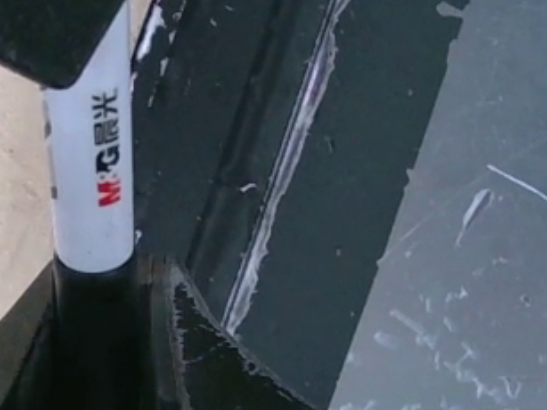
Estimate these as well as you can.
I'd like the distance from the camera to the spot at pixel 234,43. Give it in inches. 10.3 inches
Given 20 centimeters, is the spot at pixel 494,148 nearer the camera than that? no
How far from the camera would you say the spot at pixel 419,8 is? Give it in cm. 28.5 centimeters
